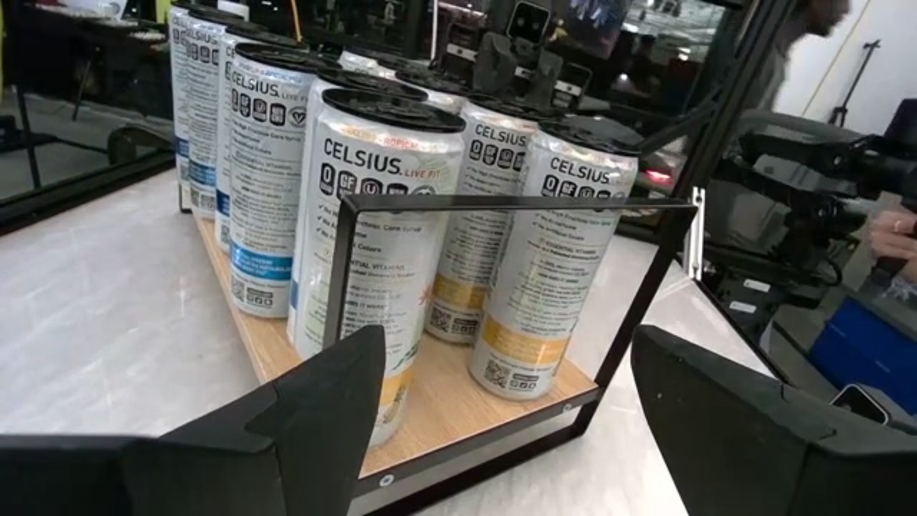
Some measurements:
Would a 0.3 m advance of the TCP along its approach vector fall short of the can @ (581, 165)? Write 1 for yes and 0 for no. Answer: 0
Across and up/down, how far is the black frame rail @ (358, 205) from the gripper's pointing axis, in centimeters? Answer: left 4.2, then up 2.3
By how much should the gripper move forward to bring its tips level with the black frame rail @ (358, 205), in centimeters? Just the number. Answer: 4.3
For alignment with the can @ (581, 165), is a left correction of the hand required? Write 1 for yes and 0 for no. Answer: 0
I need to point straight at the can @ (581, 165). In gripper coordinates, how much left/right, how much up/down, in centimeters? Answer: right 4.4, then up 2.4
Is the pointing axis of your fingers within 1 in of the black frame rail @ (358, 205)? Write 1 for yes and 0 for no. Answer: 0
